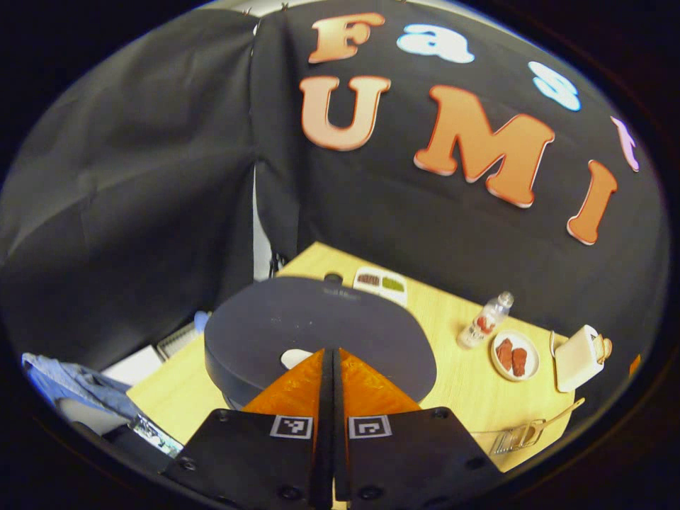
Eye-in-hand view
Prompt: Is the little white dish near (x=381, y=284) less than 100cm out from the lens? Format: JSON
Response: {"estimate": true}

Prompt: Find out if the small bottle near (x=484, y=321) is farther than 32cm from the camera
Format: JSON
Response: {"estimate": true}

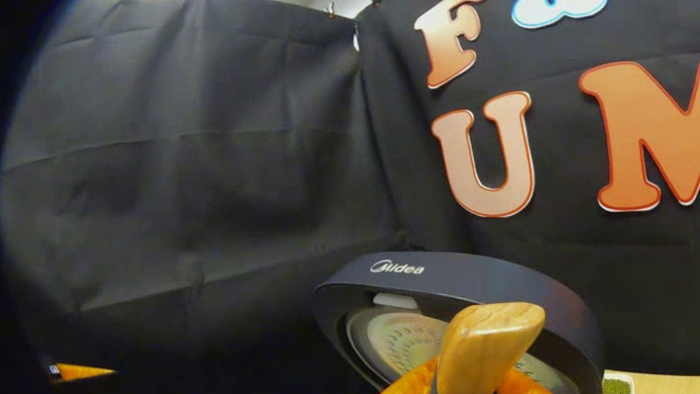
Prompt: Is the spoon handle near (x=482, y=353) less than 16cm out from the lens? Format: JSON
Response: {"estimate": true}

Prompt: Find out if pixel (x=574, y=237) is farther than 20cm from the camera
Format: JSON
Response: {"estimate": true}

